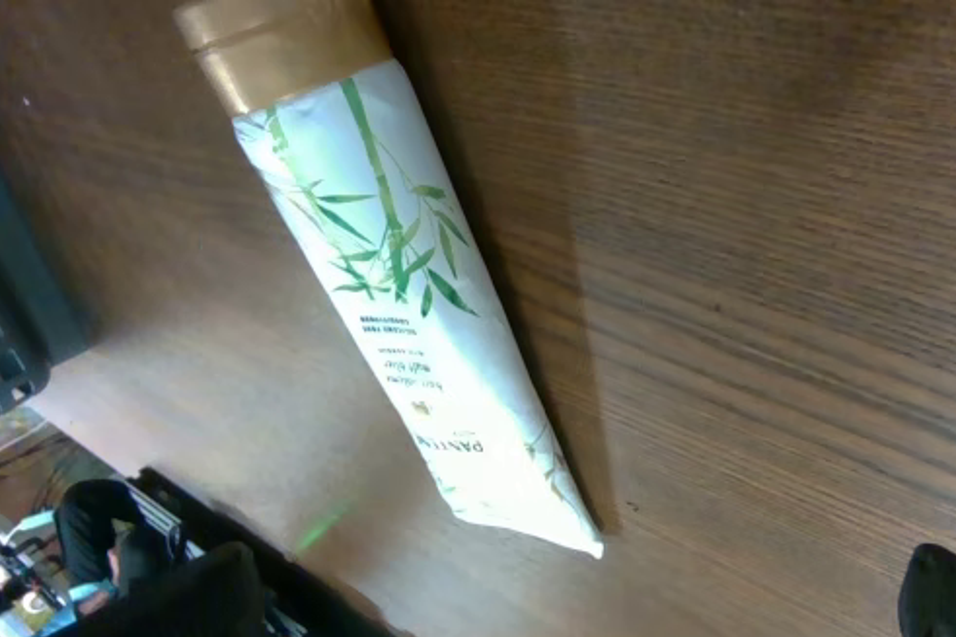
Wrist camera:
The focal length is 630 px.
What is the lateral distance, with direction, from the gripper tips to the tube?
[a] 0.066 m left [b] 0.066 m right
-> a
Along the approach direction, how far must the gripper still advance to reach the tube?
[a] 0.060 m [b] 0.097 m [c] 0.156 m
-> b
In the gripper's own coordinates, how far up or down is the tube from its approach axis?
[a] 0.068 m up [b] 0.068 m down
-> a
